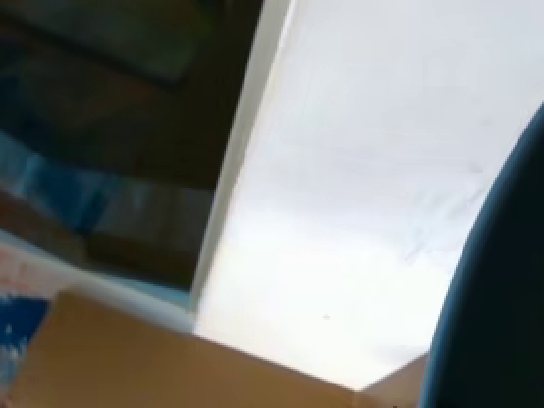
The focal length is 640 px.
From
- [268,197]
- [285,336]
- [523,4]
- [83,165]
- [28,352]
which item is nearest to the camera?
[523,4]

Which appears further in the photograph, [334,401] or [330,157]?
[334,401]

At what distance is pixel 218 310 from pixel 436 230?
57.6cm

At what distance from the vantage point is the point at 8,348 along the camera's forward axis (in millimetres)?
1238

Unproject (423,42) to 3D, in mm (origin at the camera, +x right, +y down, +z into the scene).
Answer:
(109, -117, 450)

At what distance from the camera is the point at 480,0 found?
0.400 metres

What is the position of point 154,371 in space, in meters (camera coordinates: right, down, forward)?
(-0.214, 0.318, 1.258)

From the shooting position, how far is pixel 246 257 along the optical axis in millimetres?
891

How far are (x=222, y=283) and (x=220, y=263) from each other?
0.258ft

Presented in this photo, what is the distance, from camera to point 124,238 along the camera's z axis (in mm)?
1119

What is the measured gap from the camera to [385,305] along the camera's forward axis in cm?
86.5

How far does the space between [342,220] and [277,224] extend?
97 mm

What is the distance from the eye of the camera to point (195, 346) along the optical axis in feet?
4.241

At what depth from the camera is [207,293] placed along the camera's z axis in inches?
42.71

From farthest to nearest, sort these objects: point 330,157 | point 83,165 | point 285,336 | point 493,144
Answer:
point 285,336
point 83,165
point 330,157
point 493,144

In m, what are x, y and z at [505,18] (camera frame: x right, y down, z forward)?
(0.154, -0.123, 0.403)

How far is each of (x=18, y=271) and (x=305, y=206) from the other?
2.559ft

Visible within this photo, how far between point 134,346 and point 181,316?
10.1 cm

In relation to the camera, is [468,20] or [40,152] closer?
[468,20]

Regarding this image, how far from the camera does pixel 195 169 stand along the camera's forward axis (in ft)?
2.770

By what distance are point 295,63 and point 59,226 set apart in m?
0.779

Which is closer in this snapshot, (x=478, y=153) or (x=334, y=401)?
(x=478, y=153)

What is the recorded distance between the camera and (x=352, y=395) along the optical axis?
1297 millimetres
